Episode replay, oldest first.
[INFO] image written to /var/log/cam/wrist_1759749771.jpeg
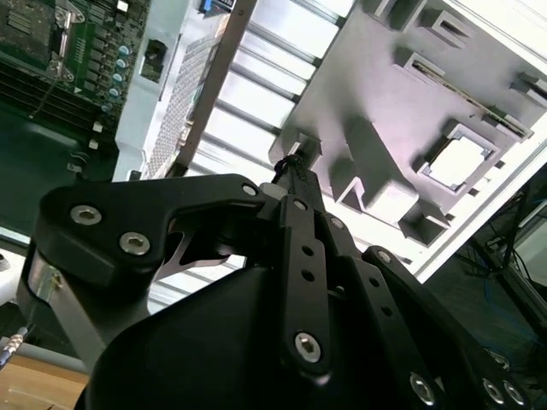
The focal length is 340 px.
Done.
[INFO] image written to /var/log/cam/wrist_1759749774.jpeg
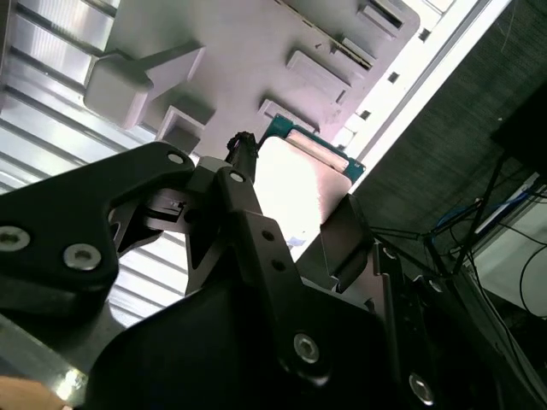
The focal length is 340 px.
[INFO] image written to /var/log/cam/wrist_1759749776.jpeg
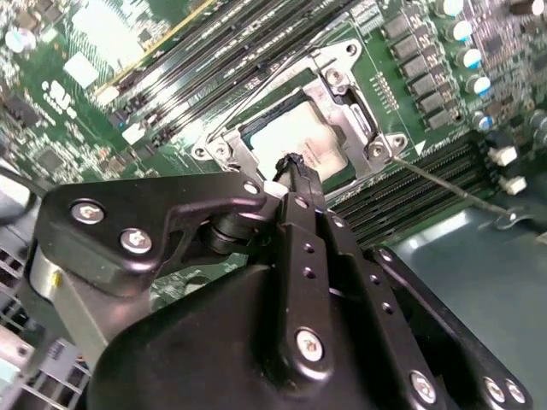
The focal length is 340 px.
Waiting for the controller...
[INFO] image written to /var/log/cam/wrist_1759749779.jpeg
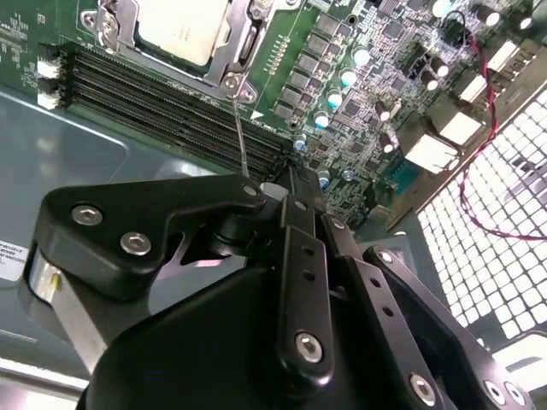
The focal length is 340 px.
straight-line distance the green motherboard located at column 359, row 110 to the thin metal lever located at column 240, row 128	7 centimeters
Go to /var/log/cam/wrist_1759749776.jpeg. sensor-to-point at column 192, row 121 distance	18 centimeters
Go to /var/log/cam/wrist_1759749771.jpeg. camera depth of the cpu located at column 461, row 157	34 centimeters
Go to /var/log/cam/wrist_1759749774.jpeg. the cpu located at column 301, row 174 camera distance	14 centimeters
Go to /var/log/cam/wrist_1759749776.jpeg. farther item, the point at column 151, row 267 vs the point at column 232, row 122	the point at column 232, row 122
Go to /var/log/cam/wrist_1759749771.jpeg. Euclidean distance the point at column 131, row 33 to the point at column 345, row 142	23 centimeters
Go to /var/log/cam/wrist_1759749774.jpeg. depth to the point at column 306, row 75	28 centimeters
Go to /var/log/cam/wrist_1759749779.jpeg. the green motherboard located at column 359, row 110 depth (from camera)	20 centimeters
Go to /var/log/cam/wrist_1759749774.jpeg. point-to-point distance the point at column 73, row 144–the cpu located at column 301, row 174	31 centimeters
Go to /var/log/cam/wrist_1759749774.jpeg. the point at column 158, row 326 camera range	6 centimeters
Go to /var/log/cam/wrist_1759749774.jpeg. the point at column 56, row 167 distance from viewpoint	37 centimeters
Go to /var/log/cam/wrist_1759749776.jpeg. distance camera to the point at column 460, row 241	20 centimeters
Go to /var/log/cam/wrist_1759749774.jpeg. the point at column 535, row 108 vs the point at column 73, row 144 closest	the point at column 73, row 144
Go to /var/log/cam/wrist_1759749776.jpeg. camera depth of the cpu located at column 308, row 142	18 centimeters
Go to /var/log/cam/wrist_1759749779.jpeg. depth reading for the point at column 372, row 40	18 centimeters
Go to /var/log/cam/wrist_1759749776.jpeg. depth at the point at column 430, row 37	16 centimeters
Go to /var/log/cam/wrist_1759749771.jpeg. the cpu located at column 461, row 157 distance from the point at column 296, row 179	27 centimeters
